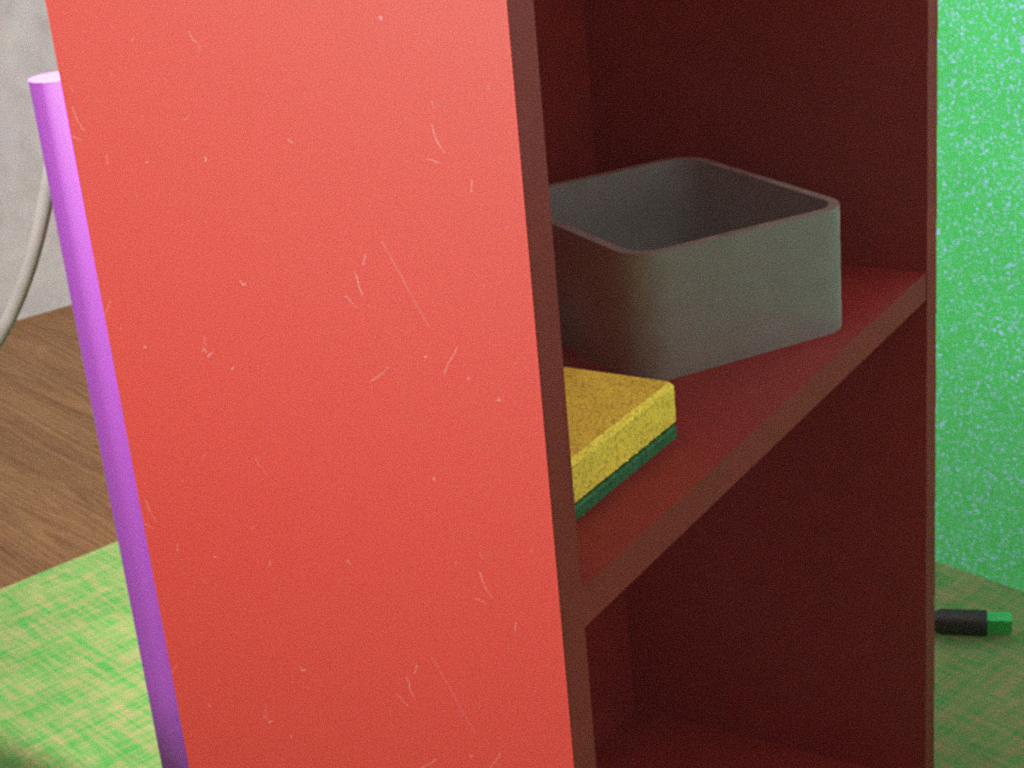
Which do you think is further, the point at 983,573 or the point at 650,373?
the point at 983,573

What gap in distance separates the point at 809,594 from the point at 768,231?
28.2cm

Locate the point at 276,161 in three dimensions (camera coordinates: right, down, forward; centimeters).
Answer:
(-7.6, -7.2, 53.5)

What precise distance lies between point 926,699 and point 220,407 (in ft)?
1.614

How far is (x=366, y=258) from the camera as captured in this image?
1.739ft

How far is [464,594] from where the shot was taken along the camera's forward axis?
0.560m

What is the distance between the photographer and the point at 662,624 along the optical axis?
991 millimetres

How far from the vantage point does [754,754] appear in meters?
0.971

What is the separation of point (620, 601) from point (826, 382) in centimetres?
30.8

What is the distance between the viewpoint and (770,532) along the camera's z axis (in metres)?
0.927

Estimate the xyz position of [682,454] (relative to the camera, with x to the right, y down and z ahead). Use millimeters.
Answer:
(66, 27, 646)

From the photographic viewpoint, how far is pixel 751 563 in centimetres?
94.2

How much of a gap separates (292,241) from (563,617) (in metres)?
0.152

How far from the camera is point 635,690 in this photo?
1.021m

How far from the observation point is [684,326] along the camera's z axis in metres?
0.715

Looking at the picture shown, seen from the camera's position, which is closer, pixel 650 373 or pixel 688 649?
pixel 650 373

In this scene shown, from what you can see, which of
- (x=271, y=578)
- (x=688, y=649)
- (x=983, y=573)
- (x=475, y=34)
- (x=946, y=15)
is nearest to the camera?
(x=475, y=34)
